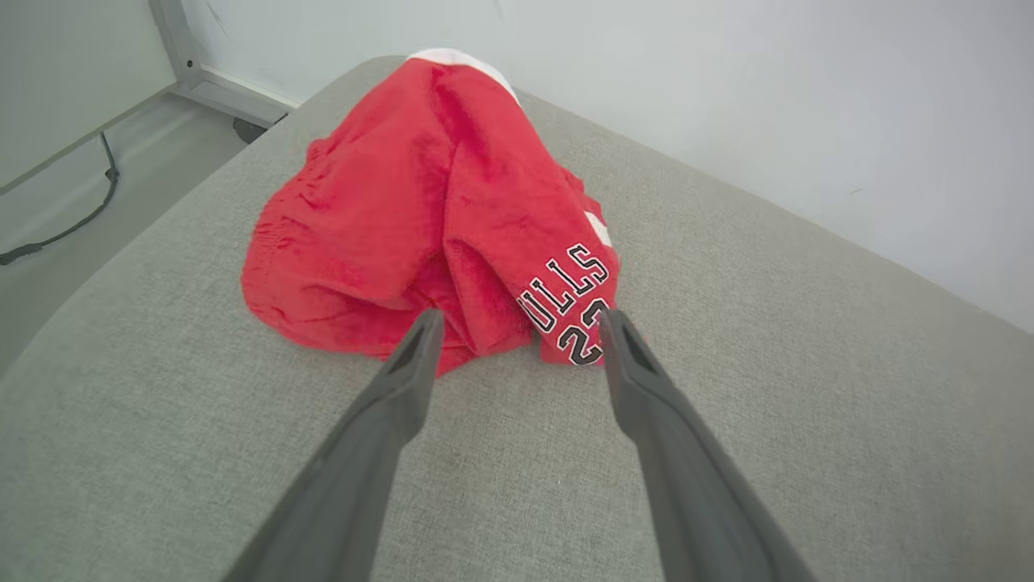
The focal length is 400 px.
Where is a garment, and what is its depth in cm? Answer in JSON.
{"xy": [420, 218], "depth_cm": 17.5}
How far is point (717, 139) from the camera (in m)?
0.55
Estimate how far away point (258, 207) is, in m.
0.26
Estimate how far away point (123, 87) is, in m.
0.59
